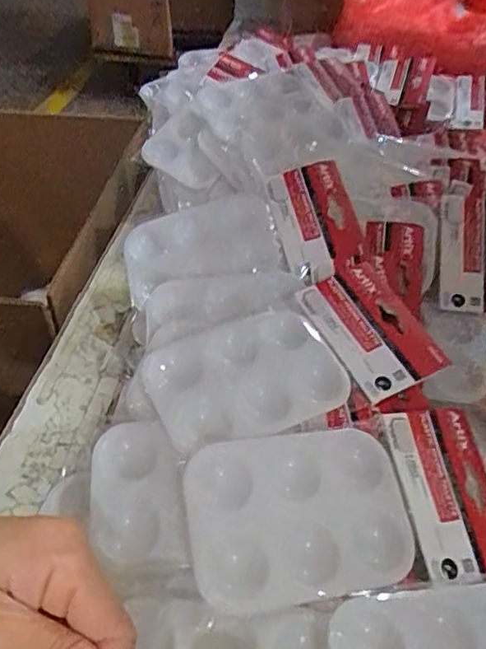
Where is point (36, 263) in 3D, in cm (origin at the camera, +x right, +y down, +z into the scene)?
(-39.4, -11.7, 107.0)

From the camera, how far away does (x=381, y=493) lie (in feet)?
1.081

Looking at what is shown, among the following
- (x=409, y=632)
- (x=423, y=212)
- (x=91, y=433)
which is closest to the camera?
(x=409, y=632)

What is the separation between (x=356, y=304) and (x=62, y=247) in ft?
2.575

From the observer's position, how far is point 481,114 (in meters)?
0.688

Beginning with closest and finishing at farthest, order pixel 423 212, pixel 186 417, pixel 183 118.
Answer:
pixel 186 417 < pixel 423 212 < pixel 183 118

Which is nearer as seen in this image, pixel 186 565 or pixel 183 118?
pixel 186 565

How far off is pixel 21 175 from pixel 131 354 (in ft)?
2.604

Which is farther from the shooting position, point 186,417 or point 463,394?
point 463,394

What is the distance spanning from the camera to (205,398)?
0.348 m

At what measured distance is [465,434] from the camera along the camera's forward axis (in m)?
0.363

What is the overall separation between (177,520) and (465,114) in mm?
614

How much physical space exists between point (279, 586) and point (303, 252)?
0.812ft

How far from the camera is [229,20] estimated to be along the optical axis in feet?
3.676

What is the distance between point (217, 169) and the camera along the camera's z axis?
56.3 cm

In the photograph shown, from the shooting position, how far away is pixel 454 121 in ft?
2.351

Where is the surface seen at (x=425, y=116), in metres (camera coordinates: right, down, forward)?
(0.228, -0.259, 0.707)

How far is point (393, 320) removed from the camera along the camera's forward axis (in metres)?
0.402

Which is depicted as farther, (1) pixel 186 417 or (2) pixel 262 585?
(1) pixel 186 417

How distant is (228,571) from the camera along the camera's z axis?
29.4 centimetres

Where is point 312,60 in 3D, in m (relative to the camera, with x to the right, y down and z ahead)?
(0.079, -0.299, 0.637)

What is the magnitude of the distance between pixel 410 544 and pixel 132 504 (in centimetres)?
15.8

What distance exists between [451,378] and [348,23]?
0.698m
